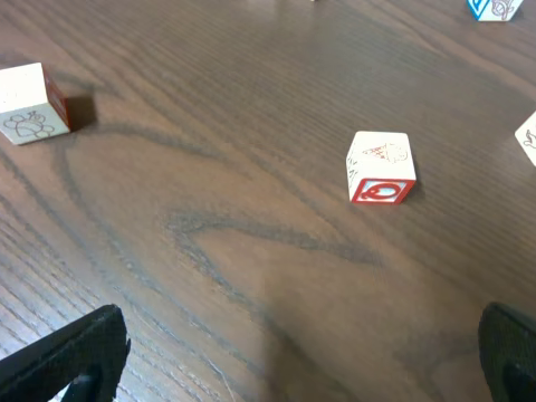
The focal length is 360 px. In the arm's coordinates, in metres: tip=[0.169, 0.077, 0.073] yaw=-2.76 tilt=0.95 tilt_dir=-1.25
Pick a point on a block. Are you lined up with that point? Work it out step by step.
Block: at (21, 95)
Spot straight below the gripper: (281, 363)
Error right in the image ≈ -0.145 m
Error up in the image ≈ 0.126 m
Image right, in the arm's axes = (cos(yaw), sin(yaw)) = (cos(-2.76), sin(-2.76)) = (-0.928, -0.372)
Image up, in the arm's axes = (-sin(yaw), cos(yaw)) = (0.372, -0.928)
Move = error right * image right + error up * image up = -0.145 * (-0.928, -0.372) + 0.126 * (0.372, -0.928) = (0.181, -0.063) m
Goal = tip + move = (0.169, 0.077) + (0.181, -0.063) = (0.350, 0.014) m
Distance to move = sqrt(0.181^2 + (-0.063)^2) = 0.192 m
Lined up (within 0.02 m)? 0.192 >= 0.02, so no
